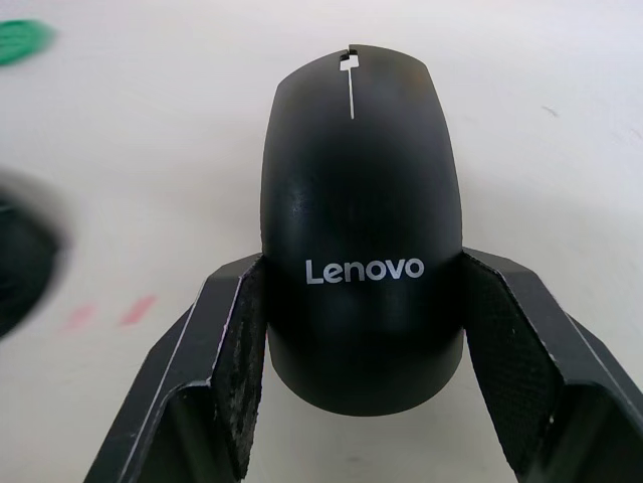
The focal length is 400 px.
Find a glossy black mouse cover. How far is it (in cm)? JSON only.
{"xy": [363, 216], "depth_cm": 8.5}
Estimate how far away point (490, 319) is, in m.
0.07
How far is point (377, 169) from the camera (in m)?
0.09
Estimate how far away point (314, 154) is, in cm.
9.2
